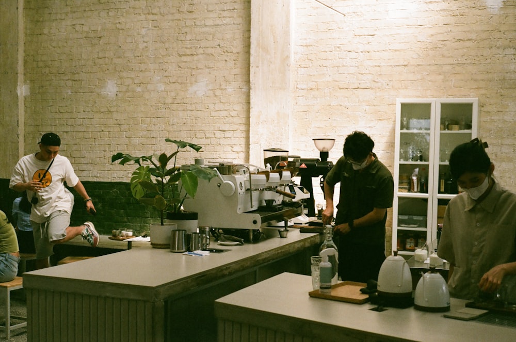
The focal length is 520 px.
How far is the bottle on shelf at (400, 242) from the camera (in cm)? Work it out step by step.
Endpoints: (401, 232), (400, 250)
Actual size ~ 20.2 cm
Apparent size = sqrt((401 - 400)**2 + (250 - 232)**2) = 18 px
Depth = focal length * actual size / apparent size = 520 * 20.2 / 18 = 583.6 cm
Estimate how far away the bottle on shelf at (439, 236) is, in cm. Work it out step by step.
Endpoints: (441, 223), (438, 246)
Actual size ~ 24.3 cm
Apparent size = sqrt((441 - 438)**2 + (246 - 223)**2) = 23 px
Depth = focal length * actual size / apparent size = 520 * 24.3 / 23 = 549.4 cm
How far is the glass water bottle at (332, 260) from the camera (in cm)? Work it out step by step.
Endpoints: (331, 225), (331, 283)
Actual size ~ 28.0 cm
Apparent size = 283 - 225 = 58 px
Depth = focal length * actual size / apparent size = 520 * 28.0 / 58 = 251.0 cm
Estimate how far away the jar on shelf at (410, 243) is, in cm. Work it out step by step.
Endpoints: (410, 234), (410, 251)
Actual size ~ 18.8 cm
Apparent size = 251 - 234 = 17 px
Depth = focal length * actual size / apparent size = 520 * 18.8 / 17 = 575.1 cm
